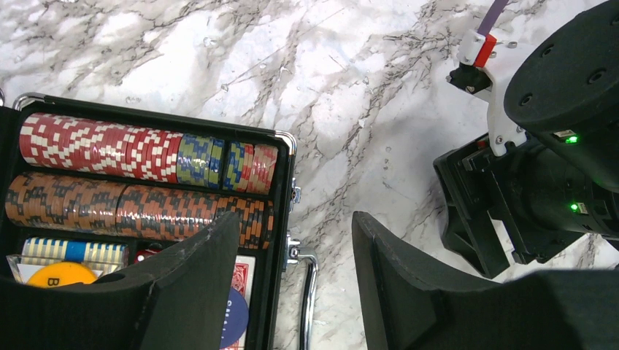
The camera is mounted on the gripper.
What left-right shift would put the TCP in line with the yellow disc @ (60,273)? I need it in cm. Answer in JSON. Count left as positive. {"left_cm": 16.7}
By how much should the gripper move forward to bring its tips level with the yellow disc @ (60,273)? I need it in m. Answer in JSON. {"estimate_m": 0.009}
